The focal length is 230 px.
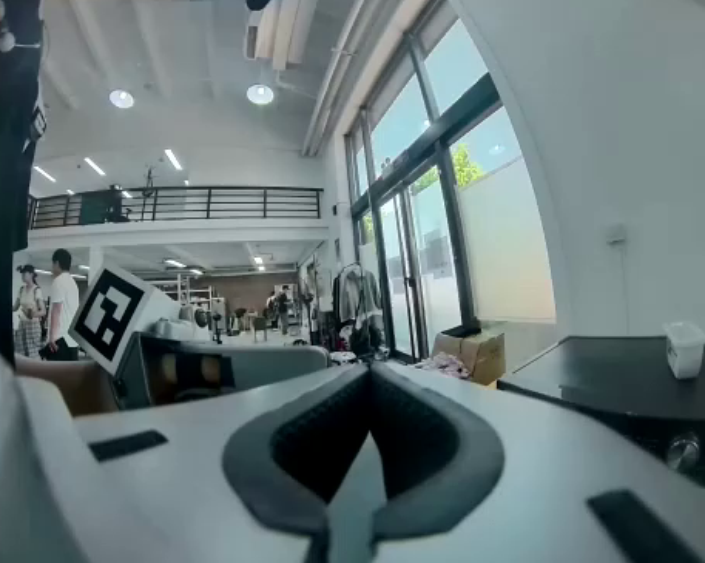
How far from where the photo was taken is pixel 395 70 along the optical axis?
2538mm

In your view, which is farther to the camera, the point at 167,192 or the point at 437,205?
the point at 167,192

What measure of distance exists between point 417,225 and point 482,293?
1.115 metres

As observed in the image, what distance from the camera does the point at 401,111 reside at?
257.4 centimetres

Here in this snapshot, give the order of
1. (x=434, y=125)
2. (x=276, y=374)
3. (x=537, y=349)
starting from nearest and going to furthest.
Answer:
(x=276, y=374) < (x=537, y=349) < (x=434, y=125)

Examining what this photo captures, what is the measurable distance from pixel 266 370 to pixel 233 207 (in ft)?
17.050

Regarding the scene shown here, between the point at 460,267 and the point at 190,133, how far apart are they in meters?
6.198

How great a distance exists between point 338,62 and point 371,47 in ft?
2.012

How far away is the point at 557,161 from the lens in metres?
0.848

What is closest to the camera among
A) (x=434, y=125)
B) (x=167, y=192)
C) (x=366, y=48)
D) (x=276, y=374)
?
(x=276, y=374)

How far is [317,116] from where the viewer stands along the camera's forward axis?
3.826m

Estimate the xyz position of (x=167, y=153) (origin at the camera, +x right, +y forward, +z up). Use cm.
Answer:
(-469.9, 445.6, 300.7)

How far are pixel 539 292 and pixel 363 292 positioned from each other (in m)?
2.285

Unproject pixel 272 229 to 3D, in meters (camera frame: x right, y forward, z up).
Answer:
(-1.656, 4.581, 1.048)

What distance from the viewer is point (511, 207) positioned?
145.4 cm

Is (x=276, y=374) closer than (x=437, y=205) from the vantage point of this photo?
Yes

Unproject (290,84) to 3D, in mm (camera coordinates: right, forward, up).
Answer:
(-1232, 3378, 3623)

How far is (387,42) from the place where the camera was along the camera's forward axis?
7.019ft

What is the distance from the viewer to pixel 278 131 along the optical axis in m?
4.732

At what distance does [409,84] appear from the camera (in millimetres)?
2322

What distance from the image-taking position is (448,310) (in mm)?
2240

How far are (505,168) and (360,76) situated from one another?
111.41 inches
